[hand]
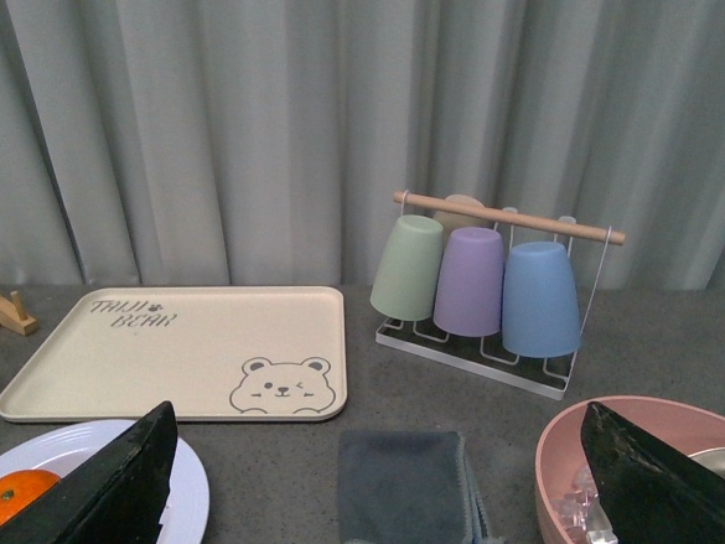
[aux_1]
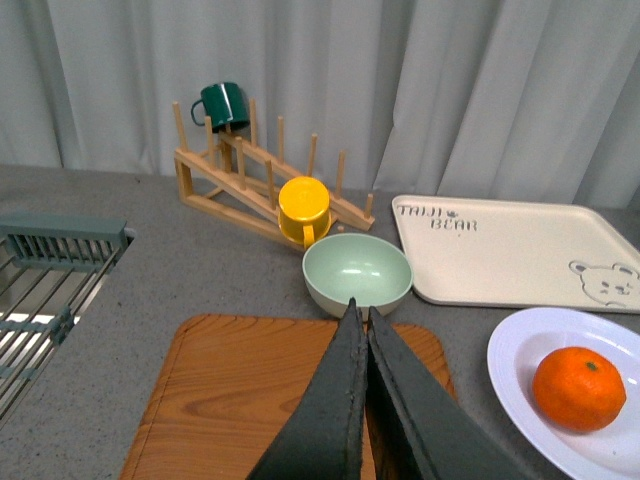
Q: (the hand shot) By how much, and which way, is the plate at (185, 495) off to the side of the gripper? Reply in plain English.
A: The left/right displacement of the plate at (185, 495) relative to the tool tip is 13 cm to the left.
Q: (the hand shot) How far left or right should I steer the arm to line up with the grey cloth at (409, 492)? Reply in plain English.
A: For the fingers to line up with the grey cloth at (409, 492), the hand should shift 6 cm to the right.
